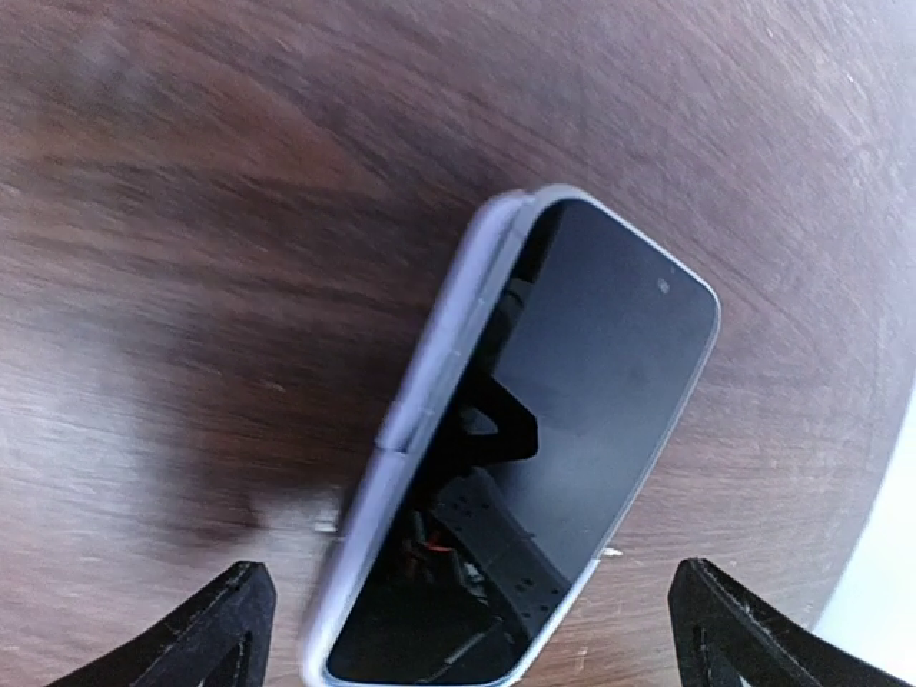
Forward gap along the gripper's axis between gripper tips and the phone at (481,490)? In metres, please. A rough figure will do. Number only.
0.03
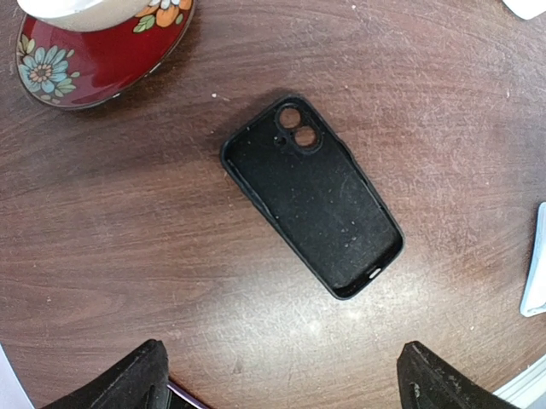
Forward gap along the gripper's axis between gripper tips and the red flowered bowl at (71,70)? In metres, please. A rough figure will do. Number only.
0.13
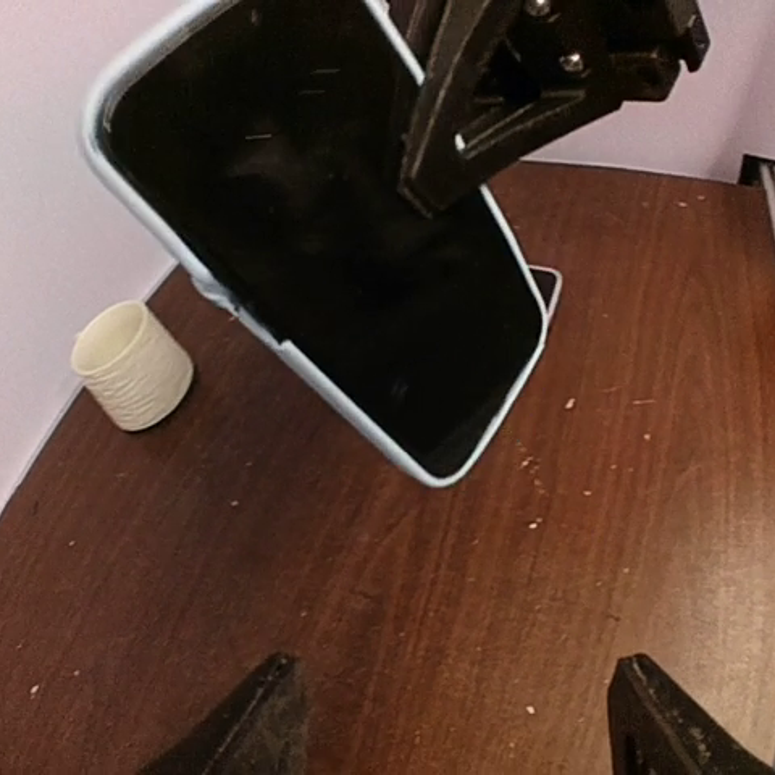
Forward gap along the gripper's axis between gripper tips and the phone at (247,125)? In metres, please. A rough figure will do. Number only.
0.05
